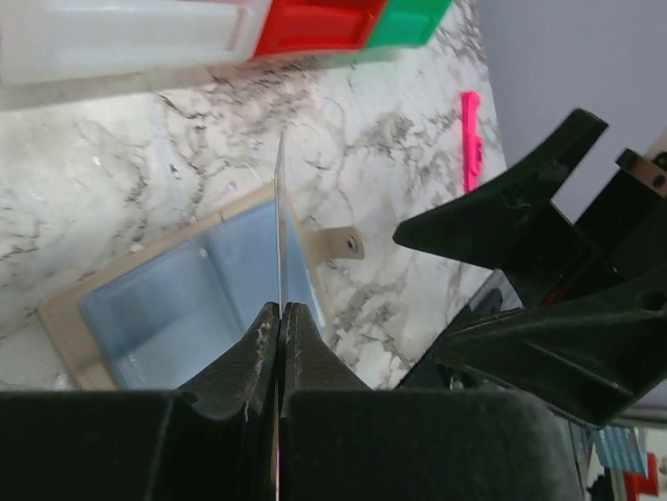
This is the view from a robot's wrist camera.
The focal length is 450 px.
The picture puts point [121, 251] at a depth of 7.8 in.
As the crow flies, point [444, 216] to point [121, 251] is 6.6 in.
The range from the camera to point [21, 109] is 6.7 in.
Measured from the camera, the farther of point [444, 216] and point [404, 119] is point [404, 119].
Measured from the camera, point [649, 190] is 8.6 in away.
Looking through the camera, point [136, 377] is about 7.5 in away.
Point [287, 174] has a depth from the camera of 11.6 in.
